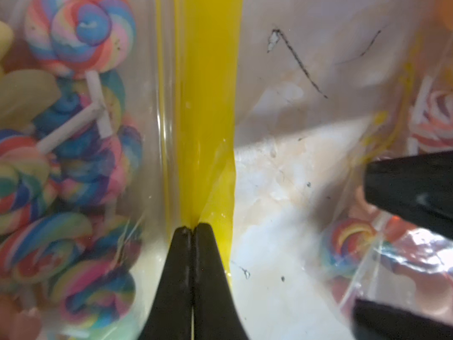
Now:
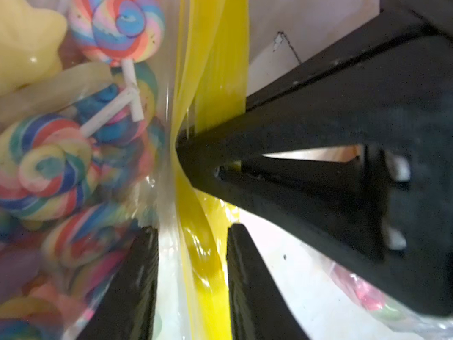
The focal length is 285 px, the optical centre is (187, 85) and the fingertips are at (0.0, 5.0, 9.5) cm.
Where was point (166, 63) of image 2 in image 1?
[138, 68]
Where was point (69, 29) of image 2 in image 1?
[19, 39]
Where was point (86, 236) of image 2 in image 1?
[33, 252]
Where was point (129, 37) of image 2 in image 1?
[92, 45]
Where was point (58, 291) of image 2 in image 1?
[20, 308]
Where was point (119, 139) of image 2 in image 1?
[83, 153]
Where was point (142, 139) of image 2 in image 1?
[112, 150]
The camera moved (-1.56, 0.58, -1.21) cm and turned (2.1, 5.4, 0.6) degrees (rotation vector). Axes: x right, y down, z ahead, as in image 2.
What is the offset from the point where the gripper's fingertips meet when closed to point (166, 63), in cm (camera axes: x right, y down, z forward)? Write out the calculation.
In image 1: (138, 68)
Lens distortion: small
With the camera's turn undone = (138, 68) rotated by (-2.1, -5.4, -0.6) degrees = (110, 79)
Shift in x = 110 - 166 = -56 px
Pixels from centre = 110 - 187 = -77 px
Depth = (focal length * move right - pixels from centre * move ahead) / shift = (285 * (-1.56) - (-77) * (-1.21)) / (-56) = (-444.6 - 93.17) / (-56) = -537.77 / (-56) = 9.6 cm
Right of the camera = (x - centre x) * depth / focal length = (166 - 187) * 9.6 / 285 = -0.7 cm
Down from the camera = (y - centre y) * depth / focal length = (63 - 85) * 9.6 / 285 = -0.7 cm
Offset = (right, down, depth) - fingertips = (-0.7, -0.7, 9.6) - (0.0, 5.0, 9.5) = (-0.7, -5.7, 0.1) cm
Between the fingers? no
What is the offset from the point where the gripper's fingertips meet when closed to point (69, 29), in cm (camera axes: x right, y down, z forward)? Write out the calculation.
In image 1: (19, 39)
Lens distortion: small
With the camera's turn undone = (19, 39) rotated by (-2.1, -5.4, -0.6) degrees = (-19, 49)
Shift in x = -19 - 69 = -88 px
Pixels from centre = -19 - 187 = -206 px
Depth = (focal length * move right - pixels from centre * move ahead) / shift = (285 * (-1.56) - (-206) * (-1.21)) / (-88) = (-444.6 - 249.26) / (-88) = -693.86 / (-88) = 7.9 cm
Right of the camera = (x - centre x) * depth / focal length = (69 - 187) * 7.9 / 285 = -3.3 cm
Down from the camera = (y - centre y) * depth / focal length = (29 - 85) * 7.9 / 285 = -1.6 cm
Offset = (right, down, depth) - fingertips = (-3.3, -1.6, 7.9) - (0.0, 5.0, 9.5) = (-3.3, -6.6, -1.6) cm
Between the fingers? no
